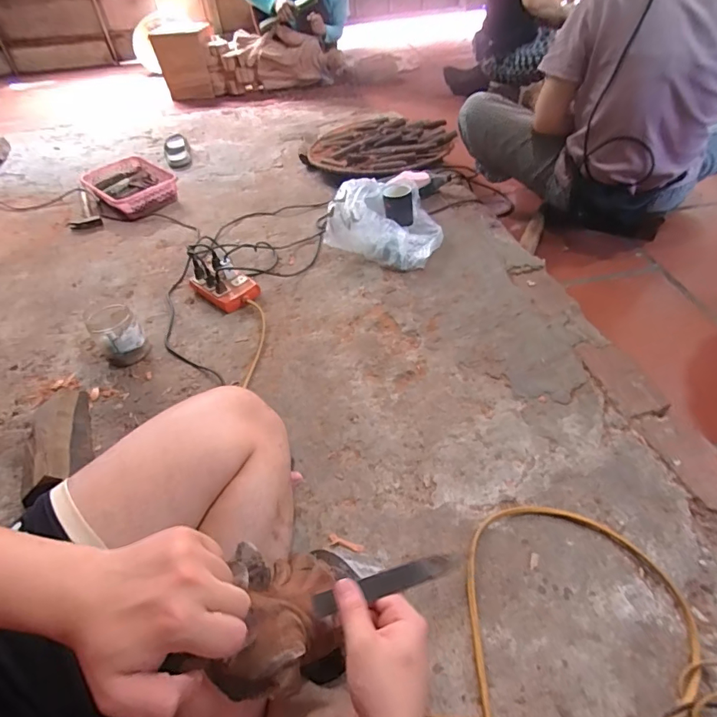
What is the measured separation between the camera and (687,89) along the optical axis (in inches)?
34.04

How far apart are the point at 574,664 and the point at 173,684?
0.485 meters

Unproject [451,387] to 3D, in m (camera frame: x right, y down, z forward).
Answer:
(0.181, 0.056, 0.838)

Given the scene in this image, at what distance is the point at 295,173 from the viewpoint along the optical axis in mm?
1532

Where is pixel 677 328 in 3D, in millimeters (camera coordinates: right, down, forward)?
(701, -65, 951)

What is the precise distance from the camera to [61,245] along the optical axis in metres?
1.280

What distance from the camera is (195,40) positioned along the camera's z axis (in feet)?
6.205

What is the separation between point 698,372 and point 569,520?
0.481m

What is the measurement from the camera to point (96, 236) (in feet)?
4.320

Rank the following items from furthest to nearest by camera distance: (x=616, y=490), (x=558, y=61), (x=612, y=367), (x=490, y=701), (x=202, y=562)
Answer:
(x=558, y=61) > (x=612, y=367) > (x=616, y=490) > (x=490, y=701) > (x=202, y=562)

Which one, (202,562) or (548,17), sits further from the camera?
(548,17)

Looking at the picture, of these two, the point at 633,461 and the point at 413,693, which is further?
the point at 633,461

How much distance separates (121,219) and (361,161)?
785 millimetres

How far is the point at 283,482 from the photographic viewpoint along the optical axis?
1.736 feet

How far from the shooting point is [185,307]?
1060 millimetres

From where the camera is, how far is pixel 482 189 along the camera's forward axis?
55.70 inches

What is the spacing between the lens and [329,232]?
3.703ft

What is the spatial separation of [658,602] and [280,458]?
516mm

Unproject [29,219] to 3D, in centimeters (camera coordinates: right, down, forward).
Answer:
(-104.9, -44.5, 138.2)

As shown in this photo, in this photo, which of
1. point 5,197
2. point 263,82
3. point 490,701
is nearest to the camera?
point 490,701

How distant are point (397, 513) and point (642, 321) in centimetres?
72.5

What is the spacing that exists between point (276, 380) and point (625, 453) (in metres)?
0.632
